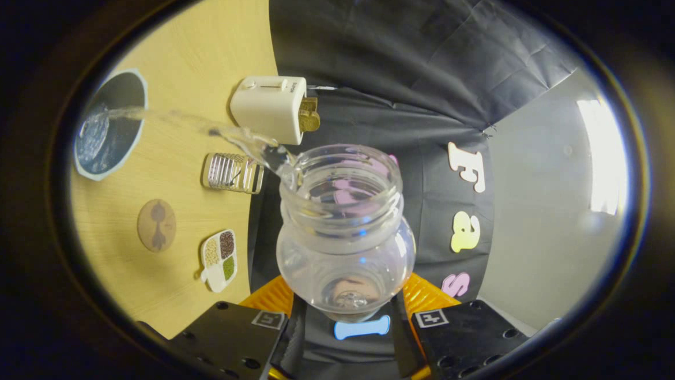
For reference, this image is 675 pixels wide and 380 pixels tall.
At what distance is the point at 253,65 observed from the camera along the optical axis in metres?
0.369

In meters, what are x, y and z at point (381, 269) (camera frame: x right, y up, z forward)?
(0.020, -0.043, 0.080)

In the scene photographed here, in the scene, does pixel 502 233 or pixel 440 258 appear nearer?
pixel 440 258

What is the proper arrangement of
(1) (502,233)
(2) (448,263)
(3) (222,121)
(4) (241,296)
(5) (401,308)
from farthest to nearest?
(1) (502,233) → (2) (448,263) → (4) (241,296) → (3) (222,121) → (5) (401,308)

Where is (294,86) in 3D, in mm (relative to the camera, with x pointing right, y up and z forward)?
(-95, 248, 337)

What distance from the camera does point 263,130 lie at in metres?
0.429

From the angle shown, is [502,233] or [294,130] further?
[502,233]

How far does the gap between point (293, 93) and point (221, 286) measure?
1.622 ft

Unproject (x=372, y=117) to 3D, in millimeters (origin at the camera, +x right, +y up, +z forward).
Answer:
(174, 424, 895)

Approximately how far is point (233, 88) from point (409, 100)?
2.932ft

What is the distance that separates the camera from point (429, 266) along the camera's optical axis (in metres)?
0.743

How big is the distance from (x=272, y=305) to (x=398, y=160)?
2.843 ft

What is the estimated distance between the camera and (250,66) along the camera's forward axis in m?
0.358

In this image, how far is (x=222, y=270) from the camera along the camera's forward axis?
1.075 feet

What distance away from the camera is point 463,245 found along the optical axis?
2.612ft

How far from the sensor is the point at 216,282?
289 millimetres

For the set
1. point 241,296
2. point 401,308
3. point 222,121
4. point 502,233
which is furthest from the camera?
point 502,233

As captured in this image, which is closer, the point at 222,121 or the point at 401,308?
the point at 401,308

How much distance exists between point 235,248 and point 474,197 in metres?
1.151

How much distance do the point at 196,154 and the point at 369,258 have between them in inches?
13.78

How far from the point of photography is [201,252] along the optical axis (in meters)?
0.270

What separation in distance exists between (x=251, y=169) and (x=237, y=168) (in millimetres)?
33

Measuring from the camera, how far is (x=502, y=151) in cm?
95.5
